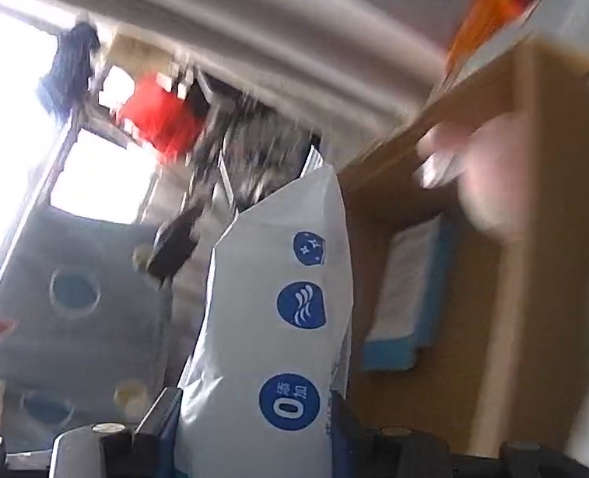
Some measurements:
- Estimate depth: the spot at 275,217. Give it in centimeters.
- approximately 14.7 centimeters
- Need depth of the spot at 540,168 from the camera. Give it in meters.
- approximately 0.276 meters
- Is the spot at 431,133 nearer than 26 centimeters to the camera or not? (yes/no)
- no
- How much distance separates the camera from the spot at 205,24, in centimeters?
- approximately 185.3 centimeters
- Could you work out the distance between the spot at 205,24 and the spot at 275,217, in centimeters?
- approximately 187.2 centimeters
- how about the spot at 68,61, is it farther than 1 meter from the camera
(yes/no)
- yes
